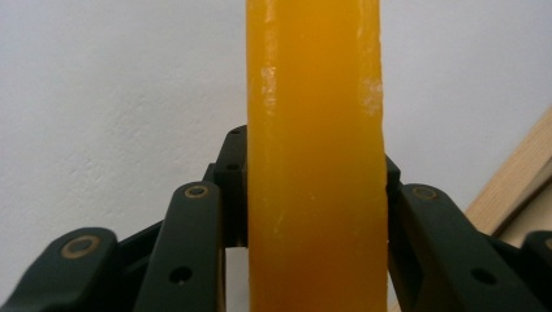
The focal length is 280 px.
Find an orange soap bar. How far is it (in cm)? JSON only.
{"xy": [317, 198], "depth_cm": 7.2}
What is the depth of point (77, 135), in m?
0.139
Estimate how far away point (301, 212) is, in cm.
7.1
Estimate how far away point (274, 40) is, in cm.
7.3
